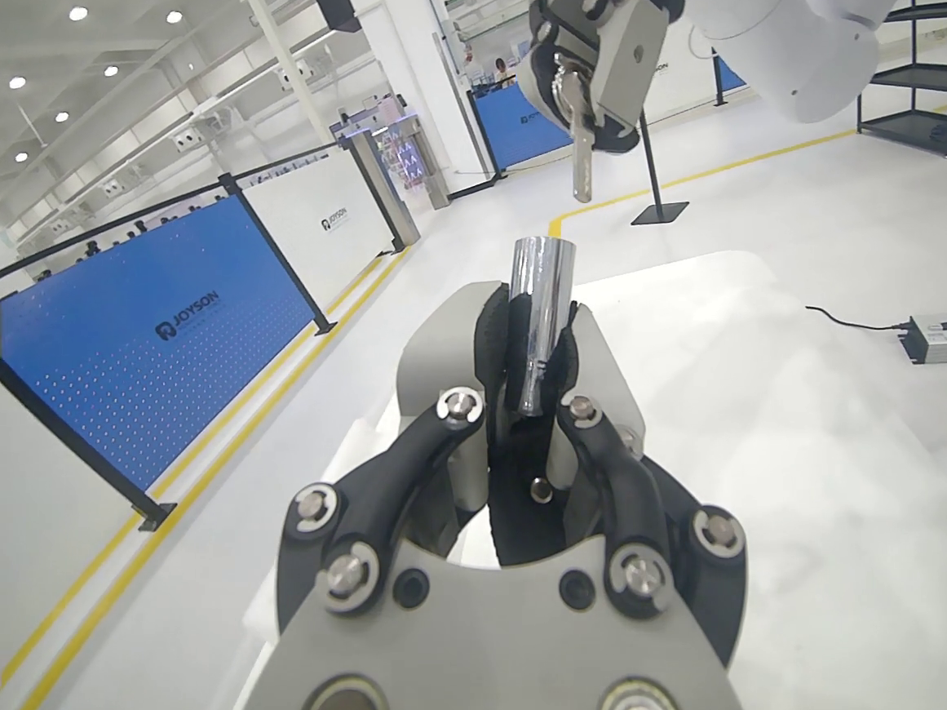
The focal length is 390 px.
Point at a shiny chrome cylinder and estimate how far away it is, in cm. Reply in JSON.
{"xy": [542, 272], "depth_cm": 11.2}
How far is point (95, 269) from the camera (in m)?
1.640
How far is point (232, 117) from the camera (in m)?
5.249
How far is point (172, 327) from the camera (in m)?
1.909
